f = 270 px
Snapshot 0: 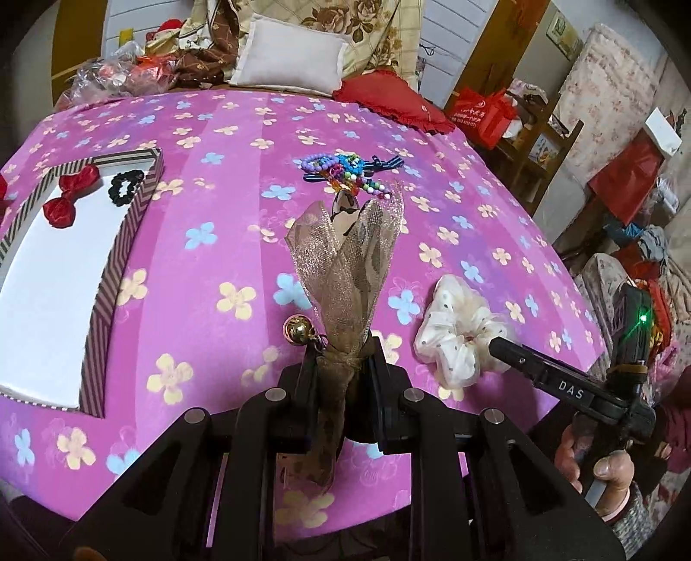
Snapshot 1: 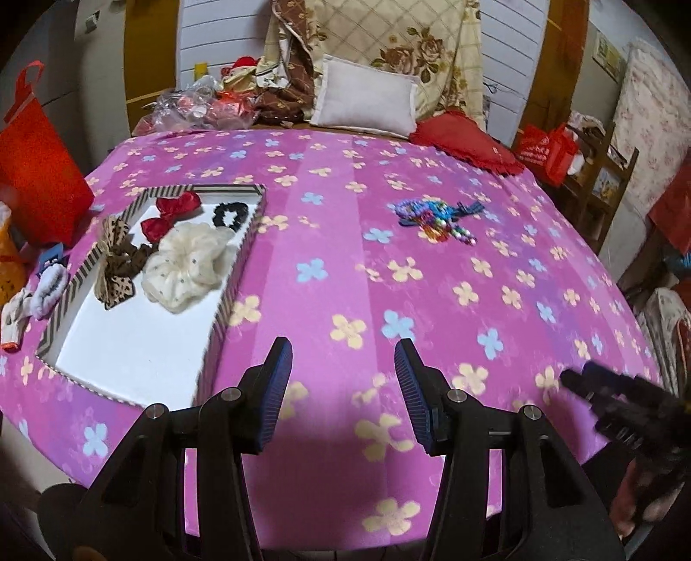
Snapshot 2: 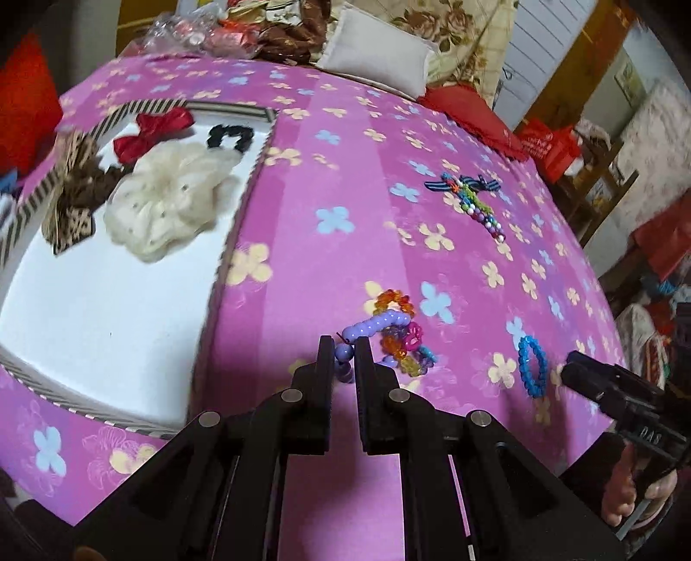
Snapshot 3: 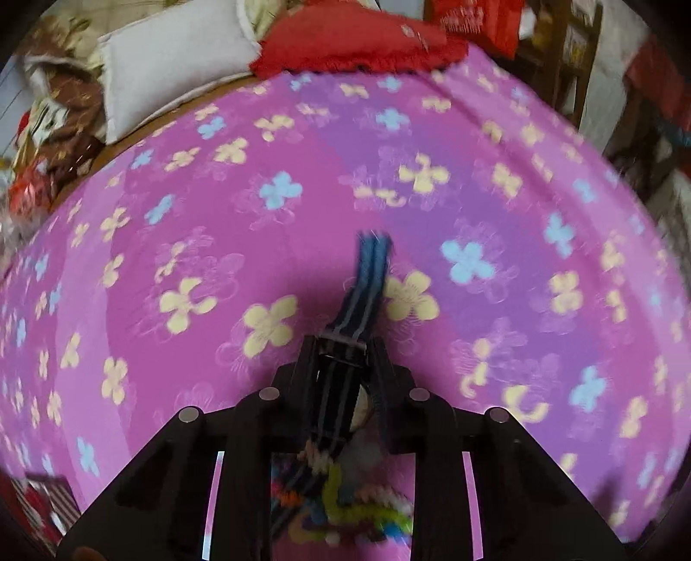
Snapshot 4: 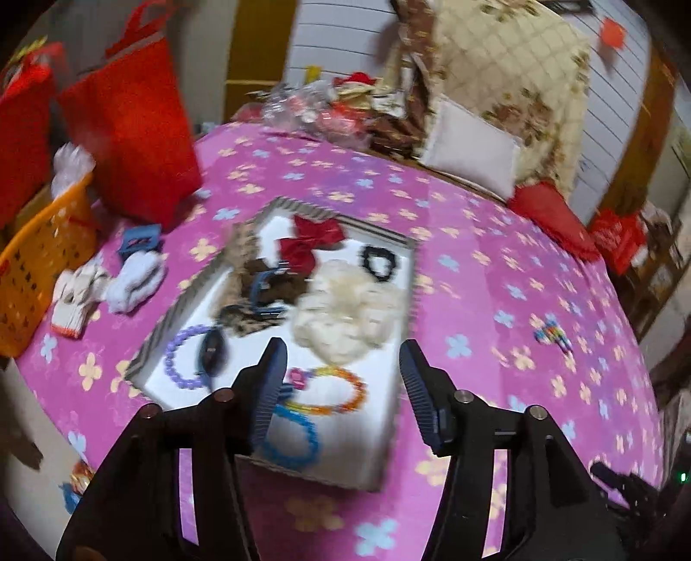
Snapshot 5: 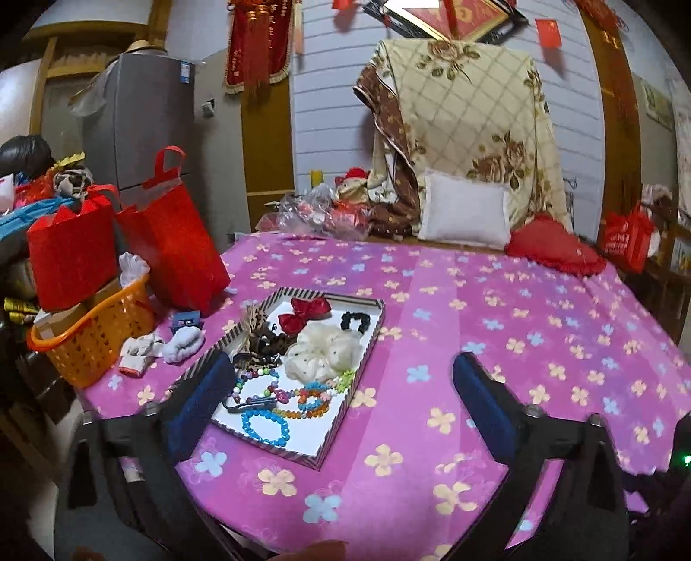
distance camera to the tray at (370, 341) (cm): 38.8
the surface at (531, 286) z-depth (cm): 59.1
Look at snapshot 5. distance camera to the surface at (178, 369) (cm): 37.1
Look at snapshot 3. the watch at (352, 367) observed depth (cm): 11.9
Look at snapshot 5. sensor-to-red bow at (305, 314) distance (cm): 49.2
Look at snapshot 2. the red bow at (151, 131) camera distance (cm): 20.6
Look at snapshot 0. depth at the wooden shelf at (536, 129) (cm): 88.0
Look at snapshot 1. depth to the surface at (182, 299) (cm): 24.0
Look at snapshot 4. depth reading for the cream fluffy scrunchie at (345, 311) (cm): 26.6
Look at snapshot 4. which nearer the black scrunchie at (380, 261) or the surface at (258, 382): surface at (258, 382)
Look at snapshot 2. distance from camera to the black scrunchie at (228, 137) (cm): 25.0
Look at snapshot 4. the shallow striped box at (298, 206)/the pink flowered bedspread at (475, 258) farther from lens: pink flowered bedspread
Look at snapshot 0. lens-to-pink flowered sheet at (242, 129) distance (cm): 41.3
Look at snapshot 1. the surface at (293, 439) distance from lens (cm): 18.4
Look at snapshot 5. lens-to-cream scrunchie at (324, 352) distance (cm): 37.3
